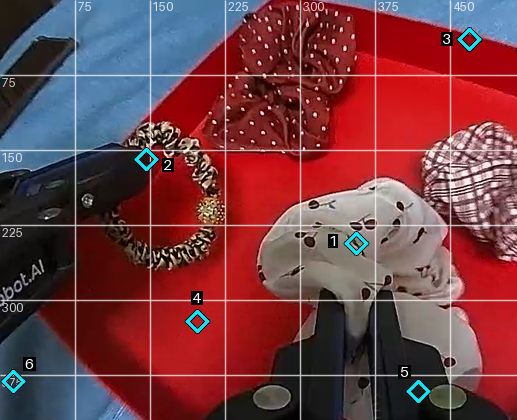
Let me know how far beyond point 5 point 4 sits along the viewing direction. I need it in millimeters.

132 mm

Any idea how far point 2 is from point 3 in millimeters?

172 mm

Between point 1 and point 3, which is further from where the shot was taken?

point 3

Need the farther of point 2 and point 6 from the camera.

point 6

